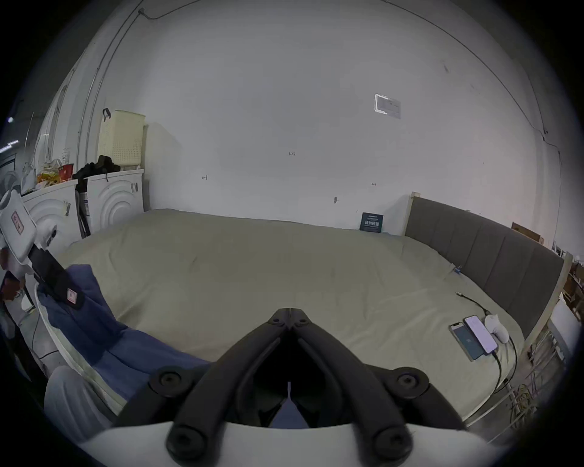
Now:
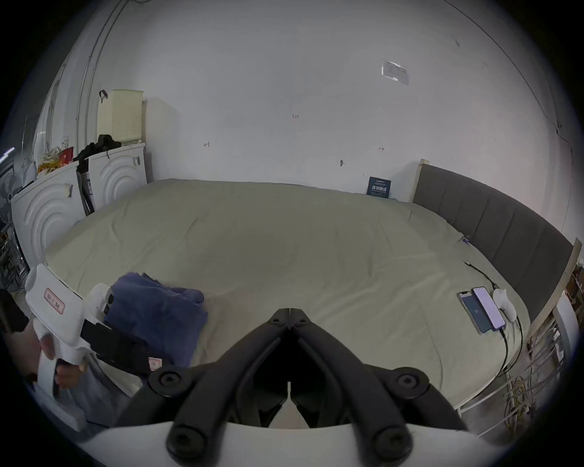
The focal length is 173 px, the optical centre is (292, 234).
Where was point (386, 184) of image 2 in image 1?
[378, 219]
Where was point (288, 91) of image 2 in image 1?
[284, 128]
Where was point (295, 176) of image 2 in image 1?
[290, 213]
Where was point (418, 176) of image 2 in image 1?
[410, 209]
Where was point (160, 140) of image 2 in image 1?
[158, 168]
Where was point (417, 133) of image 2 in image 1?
[408, 167]
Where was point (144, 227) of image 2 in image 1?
[142, 262]
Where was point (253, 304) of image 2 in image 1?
hidden
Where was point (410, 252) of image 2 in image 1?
[403, 290]
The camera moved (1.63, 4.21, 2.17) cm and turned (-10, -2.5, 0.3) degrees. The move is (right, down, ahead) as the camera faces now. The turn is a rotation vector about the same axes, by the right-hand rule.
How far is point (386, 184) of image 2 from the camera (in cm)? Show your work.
Same point in image 1: (378, 219)
Lens distortion: too large to triangulate
Estimated depth ~ 111.6 cm
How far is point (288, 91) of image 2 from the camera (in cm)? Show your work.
Same point in image 1: (284, 128)
Lens distortion: too large to triangulate
Estimated depth ~ 87.7 cm
